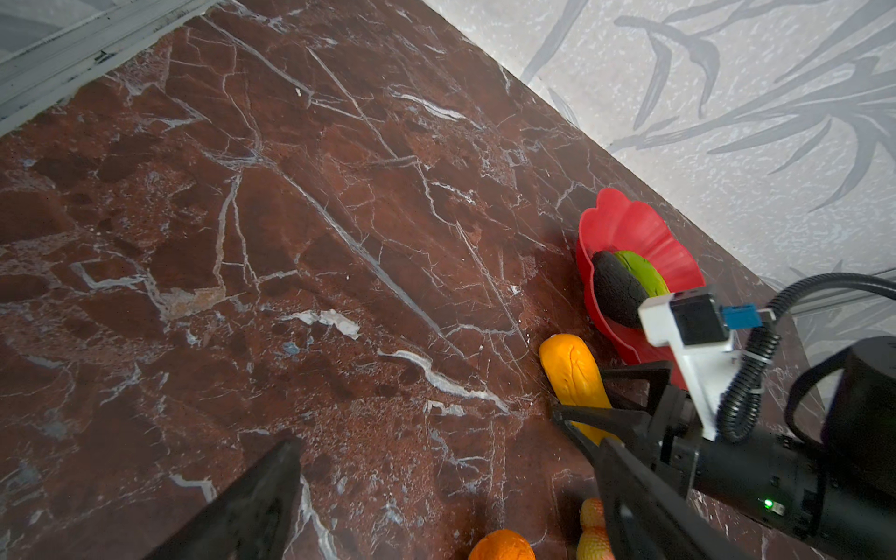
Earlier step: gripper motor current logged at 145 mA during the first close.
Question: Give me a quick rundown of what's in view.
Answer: A black robot gripper is at a yellow, elongated item next to a red scalloped bowl holding a dark item and a green one. An orange round item and another fruit-like item are partly visible near the bottom edge. The rest is mostly bare veined surface, with a patterned pale wall behind.

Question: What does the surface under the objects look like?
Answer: It's a dark reddish-brown, marble-look surface with pale veins.

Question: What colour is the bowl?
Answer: The bowl is red.

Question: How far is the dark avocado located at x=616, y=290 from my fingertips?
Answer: 32.8cm

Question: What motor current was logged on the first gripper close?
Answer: It was logged at 145 mA.

